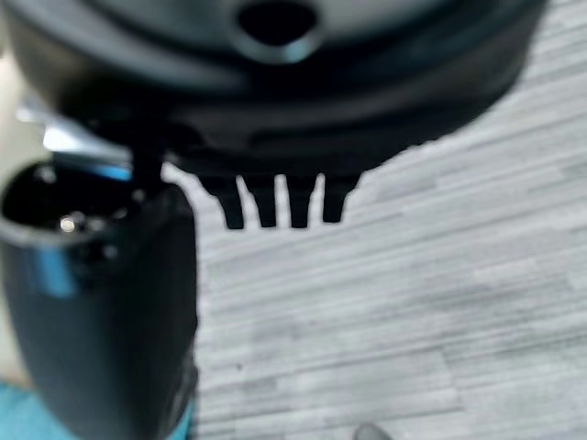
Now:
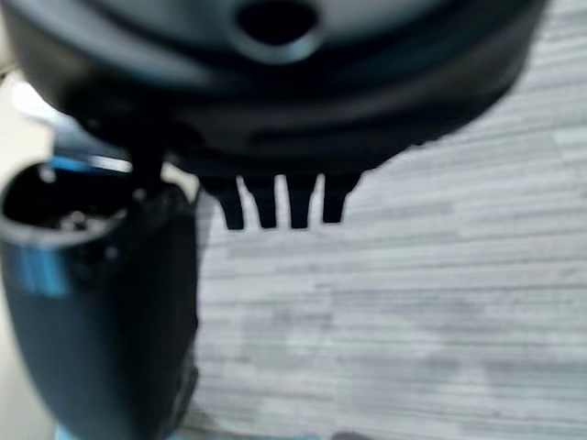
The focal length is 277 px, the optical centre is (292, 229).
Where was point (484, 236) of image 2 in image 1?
hidden
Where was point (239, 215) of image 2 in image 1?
on the gripper
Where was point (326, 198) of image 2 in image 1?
on the gripper
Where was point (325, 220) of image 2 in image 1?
on the gripper
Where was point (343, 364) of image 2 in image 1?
[217, 315]
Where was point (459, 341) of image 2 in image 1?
[291, 278]
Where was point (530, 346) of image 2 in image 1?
[332, 270]
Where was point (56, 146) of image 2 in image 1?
moved
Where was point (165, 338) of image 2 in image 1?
on the gripper
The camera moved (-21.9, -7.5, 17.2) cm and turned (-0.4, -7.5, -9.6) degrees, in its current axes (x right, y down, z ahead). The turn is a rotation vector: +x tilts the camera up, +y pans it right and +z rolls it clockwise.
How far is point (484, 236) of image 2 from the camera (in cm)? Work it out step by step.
Match in image 1: hidden, so can't triangulate
Depth by eye: about 52.7 cm
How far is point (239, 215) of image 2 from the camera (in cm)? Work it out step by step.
Match in image 1: it moves with the camera, so can't triangulate
Depth by eye: about 13.8 cm
